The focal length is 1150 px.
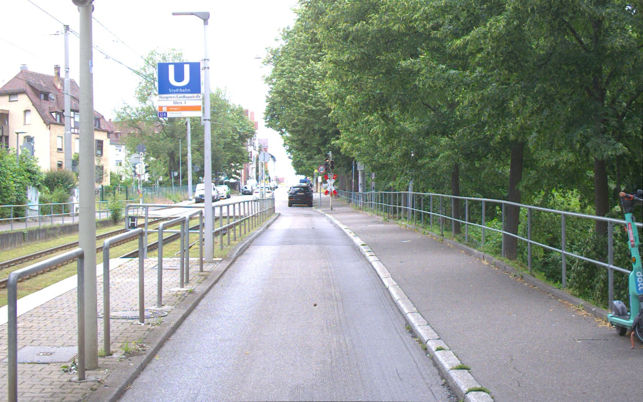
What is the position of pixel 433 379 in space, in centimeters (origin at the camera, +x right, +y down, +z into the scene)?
(90, 143, 907)

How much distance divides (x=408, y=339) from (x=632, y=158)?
3.53 m

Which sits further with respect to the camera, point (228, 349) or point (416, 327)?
point (416, 327)

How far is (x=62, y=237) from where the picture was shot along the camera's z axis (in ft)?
144

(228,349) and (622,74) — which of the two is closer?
(228,349)

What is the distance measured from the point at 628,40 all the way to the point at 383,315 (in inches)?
162

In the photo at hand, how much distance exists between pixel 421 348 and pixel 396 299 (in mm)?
3922

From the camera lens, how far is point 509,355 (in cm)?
949

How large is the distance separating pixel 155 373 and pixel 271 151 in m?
56.5

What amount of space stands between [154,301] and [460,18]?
5.10 metres

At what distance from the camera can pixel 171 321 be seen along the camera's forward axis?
11632mm

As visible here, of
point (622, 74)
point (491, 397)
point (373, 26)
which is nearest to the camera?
point (491, 397)

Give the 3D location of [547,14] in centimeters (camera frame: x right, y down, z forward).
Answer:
(260, -206, 1309)

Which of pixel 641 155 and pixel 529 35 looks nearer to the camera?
pixel 529 35

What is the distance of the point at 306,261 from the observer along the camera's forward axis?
2001cm

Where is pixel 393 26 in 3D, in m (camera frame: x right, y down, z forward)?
(1.34, -3.08, 20.84)

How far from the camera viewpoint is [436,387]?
8.70 meters

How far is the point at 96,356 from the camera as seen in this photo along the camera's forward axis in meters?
8.38

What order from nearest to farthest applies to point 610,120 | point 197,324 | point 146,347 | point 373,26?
1. point 146,347
2. point 197,324
3. point 610,120
4. point 373,26

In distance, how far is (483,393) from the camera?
8008mm

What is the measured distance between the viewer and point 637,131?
47.7ft

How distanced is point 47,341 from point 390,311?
4.47 metres

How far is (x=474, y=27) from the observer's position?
47.9 feet
